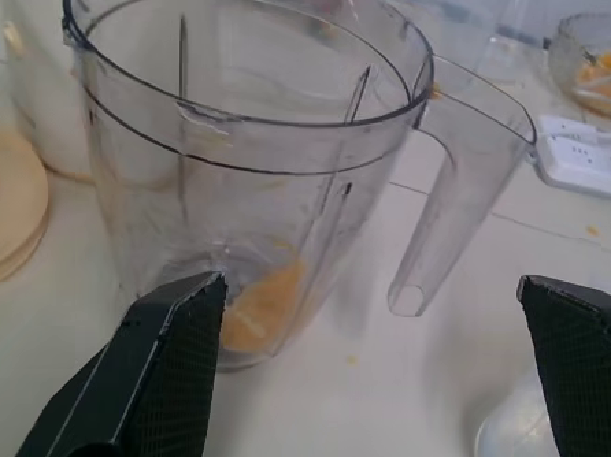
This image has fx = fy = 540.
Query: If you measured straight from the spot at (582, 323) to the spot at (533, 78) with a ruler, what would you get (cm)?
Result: Approx. 62.0cm
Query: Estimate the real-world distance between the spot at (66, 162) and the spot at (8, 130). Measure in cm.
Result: Approx. 4.7cm
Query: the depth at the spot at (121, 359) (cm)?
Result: Approx. 6.5cm
